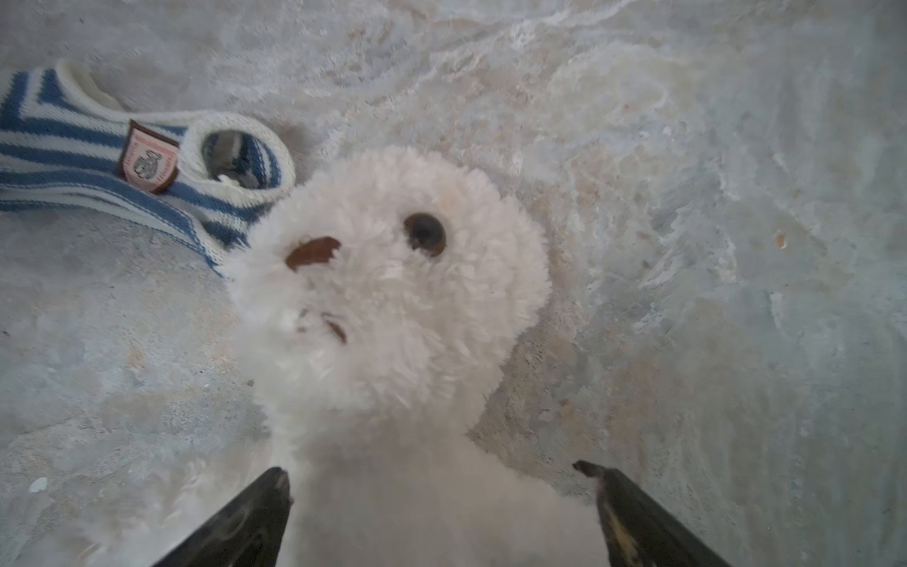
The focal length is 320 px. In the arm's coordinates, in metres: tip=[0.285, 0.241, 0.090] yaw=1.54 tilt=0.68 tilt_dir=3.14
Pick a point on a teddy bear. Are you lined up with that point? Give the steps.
Teddy bear: at (389, 284)
Going straight down, the gripper lands at: (436, 438)
Error right in the image ≈ -0.017 m
Error up in the image ≈ 0.062 m
Image right, in the arm's axes = (cos(yaw), sin(yaw)) = (cos(1.54), sin(1.54)) = (0.031, 1.000)
Image up, in the arm's axes = (-sin(yaw), cos(yaw)) = (-1.000, 0.031)
Move = error right · image right + error up · image up = -0.017 · (0.031, 1.000) + 0.062 · (-1.000, 0.031) = (-0.063, -0.015) m
Goal = tip + move = (0.285, 0.241) + (-0.063, -0.015) = (0.222, 0.226) m
Length of the move = √((-0.063)² + (-0.015)²) = 0.065 m
Lined up (within 0.02 m)? 0.065 ≥ 0.02, so no
